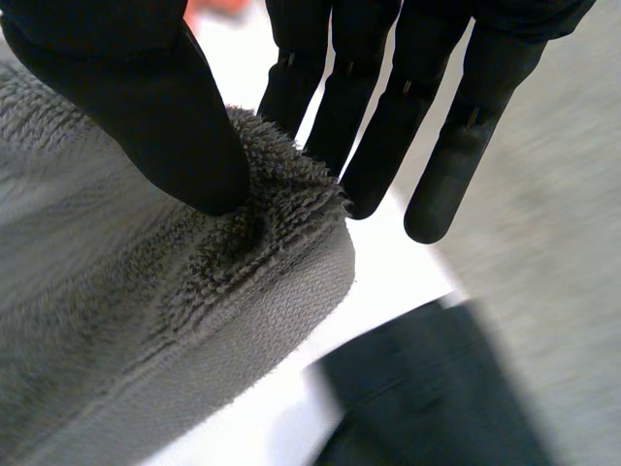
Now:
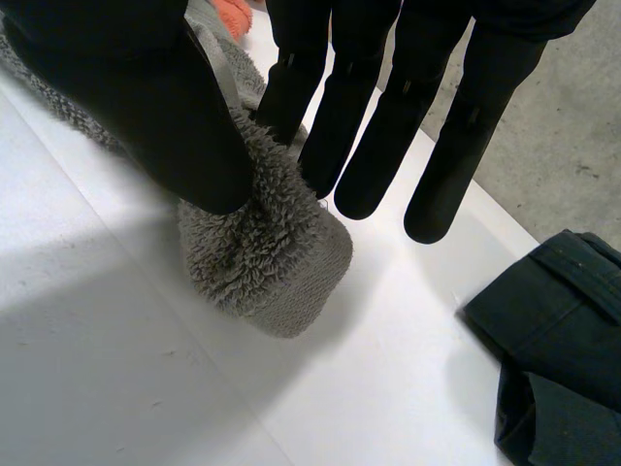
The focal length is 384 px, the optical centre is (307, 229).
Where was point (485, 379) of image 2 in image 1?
[310, 432]
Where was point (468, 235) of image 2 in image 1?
[366, 281]
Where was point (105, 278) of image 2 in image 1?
out of view
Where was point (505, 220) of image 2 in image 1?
[425, 262]
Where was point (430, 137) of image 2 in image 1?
hidden
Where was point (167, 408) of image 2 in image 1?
out of view
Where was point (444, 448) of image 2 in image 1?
out of view
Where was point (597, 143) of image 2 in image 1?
[519, 206]
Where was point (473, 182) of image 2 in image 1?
hidden
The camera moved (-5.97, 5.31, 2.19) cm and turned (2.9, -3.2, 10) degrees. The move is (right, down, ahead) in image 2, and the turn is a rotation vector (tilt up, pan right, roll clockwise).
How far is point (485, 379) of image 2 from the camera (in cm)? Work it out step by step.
Same point in image 1: (310, 432)
Lens distortion: small
Without the rotation = (310, 432) rotated by (-2.9, 3.2, -10) degrees = (370, 453)
Shift in x = 370 - 485 = -115 px
Pixels from centre = 370 - 307 = 63 px
Depth = (focal length * move right - pixels from centre * move ahead) / shift = (384 * (-5.97) - 63 * 2.19) / (-115) = (-2292.48 - 137.97) / (-115) = -2430.45 / (-115) = 21.1 cm
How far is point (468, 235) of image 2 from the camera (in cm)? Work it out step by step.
Same point in image 1: (366, 281)
Lens distortion: small
Without the rotation = (366, 281) rotated by (-2.9, 3.2, -10) degrees = (399, 288)
Shift in x = 399 - 468 = -69 px
Pixels from centre = 399 - 307 = 92 px
Depth = (focal length * move right - pixels from centre * move ahead) / shift = (384 * (-5.97) - 92 * 2.19) / (-69) = (-2292.48 - 201.48) / (-69) = -2493.96 / (-69) = 36.1 cm
